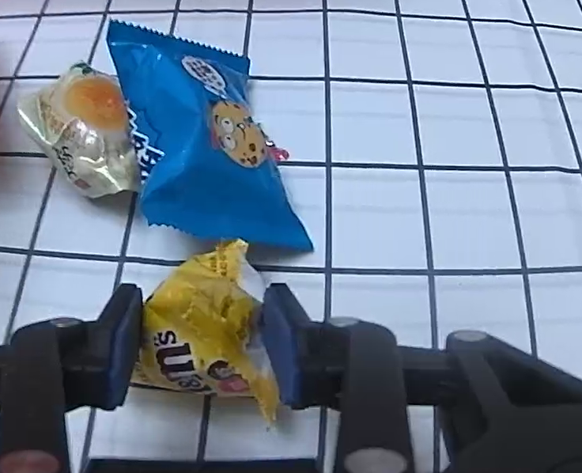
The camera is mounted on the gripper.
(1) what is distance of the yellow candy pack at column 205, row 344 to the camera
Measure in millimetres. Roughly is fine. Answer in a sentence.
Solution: I'd say 134 mm.
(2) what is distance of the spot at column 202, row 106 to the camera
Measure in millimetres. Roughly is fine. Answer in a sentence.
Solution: I'd say 195 mm.
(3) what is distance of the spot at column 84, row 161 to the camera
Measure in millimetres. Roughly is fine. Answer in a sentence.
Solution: I'd say 206 mm.
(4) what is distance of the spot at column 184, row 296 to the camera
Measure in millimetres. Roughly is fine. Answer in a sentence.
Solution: I'd say 133 mm.
